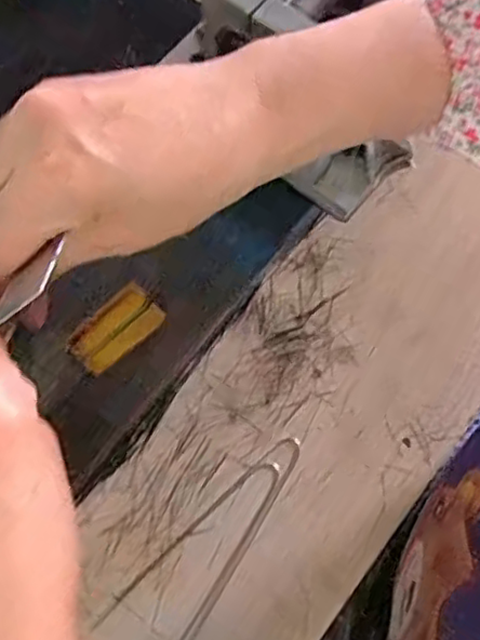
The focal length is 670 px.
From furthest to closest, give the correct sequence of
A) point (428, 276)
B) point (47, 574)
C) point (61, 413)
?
point (428, 276) → point (61, 413) → point (47, 574)

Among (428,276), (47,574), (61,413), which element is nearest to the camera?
(47,574)

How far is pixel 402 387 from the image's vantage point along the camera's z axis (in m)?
0.432

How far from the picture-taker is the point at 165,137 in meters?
0.223

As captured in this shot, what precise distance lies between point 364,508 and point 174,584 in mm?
121

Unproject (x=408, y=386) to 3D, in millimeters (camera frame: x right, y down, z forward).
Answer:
(109, 43, 432)

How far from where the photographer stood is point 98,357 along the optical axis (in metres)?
0.375

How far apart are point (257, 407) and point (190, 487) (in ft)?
0.210

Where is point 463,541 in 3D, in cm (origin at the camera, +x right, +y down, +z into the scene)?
(9.8, 9.7, 29.5)

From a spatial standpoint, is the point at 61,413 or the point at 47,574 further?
the point at 61,413

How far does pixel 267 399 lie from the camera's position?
0.430 meters

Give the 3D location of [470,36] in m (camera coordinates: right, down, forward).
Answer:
(0.087, -0.107, 0.246)

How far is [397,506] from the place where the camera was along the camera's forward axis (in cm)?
40.7

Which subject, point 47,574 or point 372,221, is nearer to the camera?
point 47,574

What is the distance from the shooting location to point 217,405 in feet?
1.405

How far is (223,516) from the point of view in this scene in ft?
1.344

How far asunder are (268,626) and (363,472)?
0.104 meters

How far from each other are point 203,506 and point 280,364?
10.0 cm

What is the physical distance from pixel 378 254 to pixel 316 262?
4.3cm

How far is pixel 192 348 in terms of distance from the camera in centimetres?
42.7

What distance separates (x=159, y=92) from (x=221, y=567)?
284 millimetres

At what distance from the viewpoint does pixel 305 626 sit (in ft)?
1.282

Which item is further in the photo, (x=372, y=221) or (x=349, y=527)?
(x=372, y=221)
